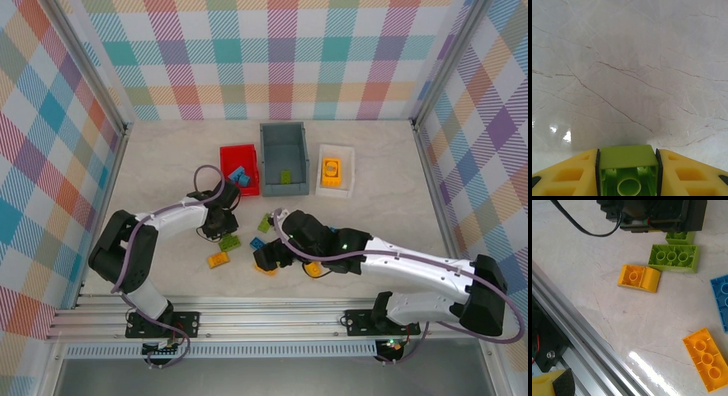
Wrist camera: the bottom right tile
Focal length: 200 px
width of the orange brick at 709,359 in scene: 0.03 m
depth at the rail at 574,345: 0.34 m
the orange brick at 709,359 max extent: 0.06 m
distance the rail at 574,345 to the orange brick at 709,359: 0.22 m
